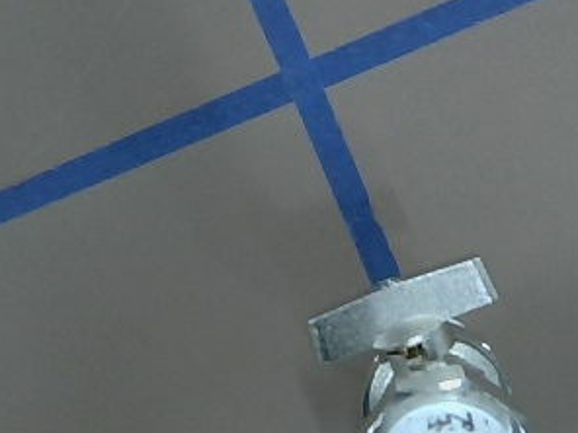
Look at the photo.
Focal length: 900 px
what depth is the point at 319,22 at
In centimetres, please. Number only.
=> 27.0
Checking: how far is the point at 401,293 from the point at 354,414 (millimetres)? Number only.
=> 73
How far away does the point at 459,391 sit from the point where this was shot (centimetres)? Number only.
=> 21.1
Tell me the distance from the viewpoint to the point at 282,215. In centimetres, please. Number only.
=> 28.2
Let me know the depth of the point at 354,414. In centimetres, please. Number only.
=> 29.1
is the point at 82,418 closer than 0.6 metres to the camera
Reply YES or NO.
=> YES
